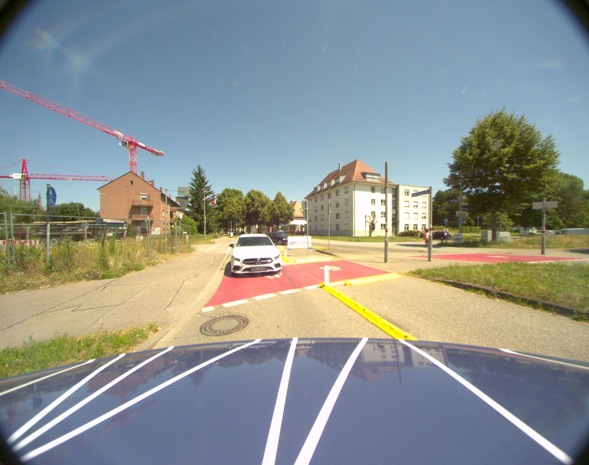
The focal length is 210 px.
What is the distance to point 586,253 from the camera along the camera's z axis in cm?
1367

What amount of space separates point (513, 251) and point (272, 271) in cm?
1900

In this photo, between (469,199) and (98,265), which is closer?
(98,265)

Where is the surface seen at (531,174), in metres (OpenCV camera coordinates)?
(18.06, -4.61, 15.83)

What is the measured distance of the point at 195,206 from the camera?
175ft

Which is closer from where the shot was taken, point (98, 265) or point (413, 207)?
point (98, 265)

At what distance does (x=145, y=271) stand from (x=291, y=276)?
18.7 ft

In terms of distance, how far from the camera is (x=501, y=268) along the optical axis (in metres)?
7.83

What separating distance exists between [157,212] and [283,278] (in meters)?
43.4

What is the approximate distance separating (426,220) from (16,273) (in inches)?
2391

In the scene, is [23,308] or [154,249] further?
[154,249]

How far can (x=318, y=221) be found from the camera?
5865 centimetres

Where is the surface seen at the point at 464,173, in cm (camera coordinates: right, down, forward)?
(1629, -592, 1993)

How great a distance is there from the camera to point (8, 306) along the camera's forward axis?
15.1 ft

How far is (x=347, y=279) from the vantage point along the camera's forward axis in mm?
6947

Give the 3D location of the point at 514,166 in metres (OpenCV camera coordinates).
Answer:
(17.47, -5.45, 16.49)

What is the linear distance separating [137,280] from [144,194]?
42.0 m

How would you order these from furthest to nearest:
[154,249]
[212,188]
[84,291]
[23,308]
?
[212,188]
[154,249]
[84,291]
[23,308]

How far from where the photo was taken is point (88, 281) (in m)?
6.21

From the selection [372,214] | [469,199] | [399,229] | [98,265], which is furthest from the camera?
[399,229]

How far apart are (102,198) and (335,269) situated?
156ft

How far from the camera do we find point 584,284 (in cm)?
545

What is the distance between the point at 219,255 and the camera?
14.0 m
